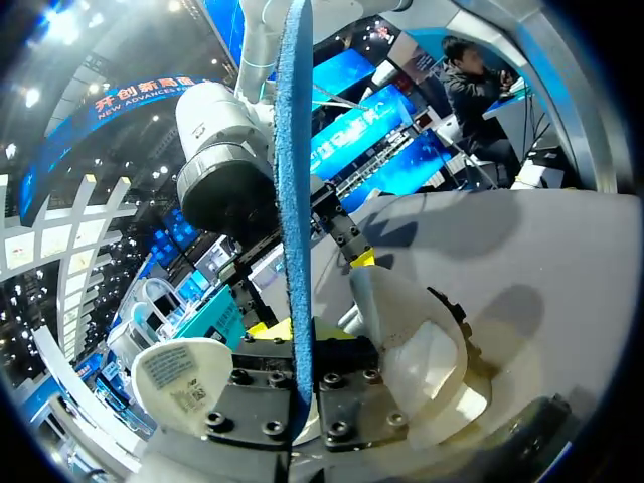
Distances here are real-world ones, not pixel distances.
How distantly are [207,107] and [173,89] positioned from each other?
4517 millimetres

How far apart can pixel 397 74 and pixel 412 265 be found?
5982 mm

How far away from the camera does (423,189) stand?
95.42 inches

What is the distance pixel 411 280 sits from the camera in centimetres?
25.5

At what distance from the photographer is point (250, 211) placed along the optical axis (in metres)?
0.167

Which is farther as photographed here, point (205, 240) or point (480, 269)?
point (205, 240)

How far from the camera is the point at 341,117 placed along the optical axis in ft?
6.505

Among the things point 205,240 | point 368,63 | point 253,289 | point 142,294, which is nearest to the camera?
point 253,289

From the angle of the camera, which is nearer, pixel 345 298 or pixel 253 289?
pixel 253 289

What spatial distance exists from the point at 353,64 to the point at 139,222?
7420 mm

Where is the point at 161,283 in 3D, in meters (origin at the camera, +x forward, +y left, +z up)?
(4.822, 4.338, -1.208)

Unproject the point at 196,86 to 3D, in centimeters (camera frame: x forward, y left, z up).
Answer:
(21.8, 17.6, 23.1)

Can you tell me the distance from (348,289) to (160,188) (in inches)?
285.53

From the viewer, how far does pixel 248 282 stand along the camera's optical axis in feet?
0.624

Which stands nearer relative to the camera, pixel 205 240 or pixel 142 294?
pixel 142 294

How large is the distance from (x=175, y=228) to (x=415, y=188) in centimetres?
659.9

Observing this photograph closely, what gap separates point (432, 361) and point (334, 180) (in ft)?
7.872

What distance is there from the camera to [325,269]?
0.561m

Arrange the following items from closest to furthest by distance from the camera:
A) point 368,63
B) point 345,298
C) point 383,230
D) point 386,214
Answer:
point 345,298
point 383,230
point 386,214
point 368,63

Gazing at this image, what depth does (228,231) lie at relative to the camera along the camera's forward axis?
0.172m

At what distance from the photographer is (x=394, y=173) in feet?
7.221

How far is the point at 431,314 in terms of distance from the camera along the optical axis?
0.275ft

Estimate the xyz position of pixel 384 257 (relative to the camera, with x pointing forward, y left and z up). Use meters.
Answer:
(0.370, -0.127, -0.030)
